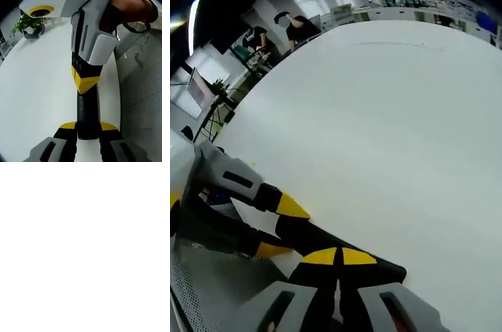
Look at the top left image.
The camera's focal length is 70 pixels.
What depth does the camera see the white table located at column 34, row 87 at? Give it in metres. 0.172 metres
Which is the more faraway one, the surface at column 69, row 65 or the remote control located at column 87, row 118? The surface at column 69, row 65
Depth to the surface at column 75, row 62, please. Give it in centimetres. 9.4 centimetres
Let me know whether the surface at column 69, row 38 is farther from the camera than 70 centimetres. No
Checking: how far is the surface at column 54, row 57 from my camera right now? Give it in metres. 0.219 metres
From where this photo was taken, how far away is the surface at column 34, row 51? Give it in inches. 10.7 inches
